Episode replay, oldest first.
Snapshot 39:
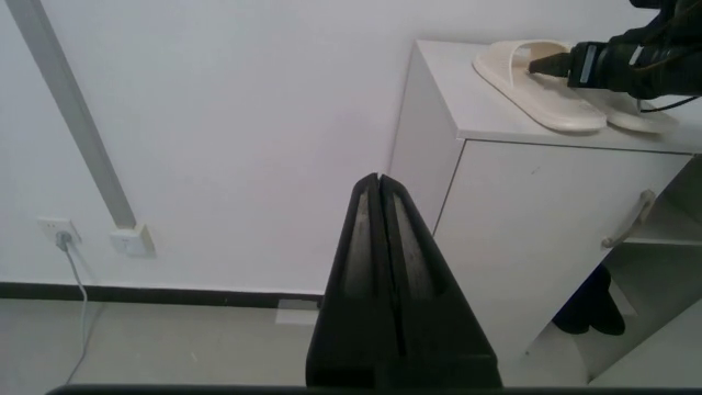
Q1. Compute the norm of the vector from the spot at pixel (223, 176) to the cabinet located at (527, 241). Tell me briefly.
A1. Close to 0.531 m.

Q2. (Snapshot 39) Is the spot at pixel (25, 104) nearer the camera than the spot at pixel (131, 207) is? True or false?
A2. true

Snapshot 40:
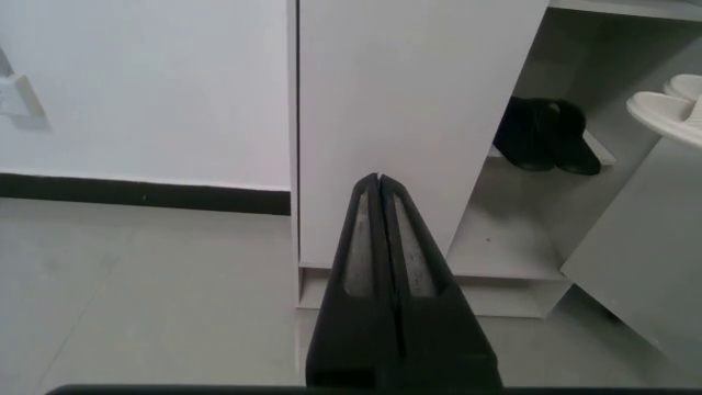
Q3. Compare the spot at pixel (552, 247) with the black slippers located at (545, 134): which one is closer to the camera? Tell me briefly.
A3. Closer: the black slippers located at (545, 134)

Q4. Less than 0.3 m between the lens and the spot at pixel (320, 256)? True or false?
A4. false

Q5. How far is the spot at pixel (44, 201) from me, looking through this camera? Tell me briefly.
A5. 0.817 m.

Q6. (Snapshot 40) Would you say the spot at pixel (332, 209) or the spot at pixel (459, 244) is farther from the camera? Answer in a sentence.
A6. It's the spot at pixel (459, 244).

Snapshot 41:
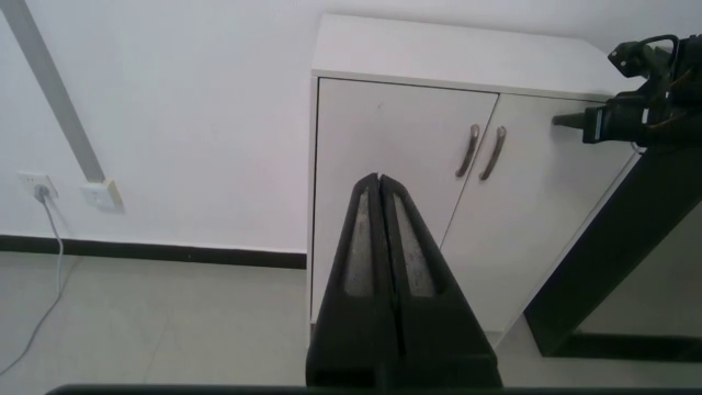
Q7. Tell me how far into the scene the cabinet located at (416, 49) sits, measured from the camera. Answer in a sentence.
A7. It's roughly 0.523 m from the lens.

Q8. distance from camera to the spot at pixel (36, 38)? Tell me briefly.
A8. 0.666 m or so.

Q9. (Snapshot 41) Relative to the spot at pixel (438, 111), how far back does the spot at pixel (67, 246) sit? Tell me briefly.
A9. 0.568 m.

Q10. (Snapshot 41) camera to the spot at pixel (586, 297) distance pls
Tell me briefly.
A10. Estimated at 0.801 m.

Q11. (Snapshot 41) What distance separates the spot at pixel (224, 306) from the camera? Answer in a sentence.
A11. It's roughly 0.997 m from the lens.

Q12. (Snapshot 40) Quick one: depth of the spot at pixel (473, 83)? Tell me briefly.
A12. Around 0.382 m.

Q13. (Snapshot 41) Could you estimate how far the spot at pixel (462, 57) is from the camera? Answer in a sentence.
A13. It's about 0.517 m away.

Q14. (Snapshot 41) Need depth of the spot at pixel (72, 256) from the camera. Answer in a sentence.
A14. It's 1.065 m away.

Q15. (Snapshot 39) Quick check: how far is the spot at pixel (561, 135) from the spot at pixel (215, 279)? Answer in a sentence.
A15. I'd say 0.819 m.

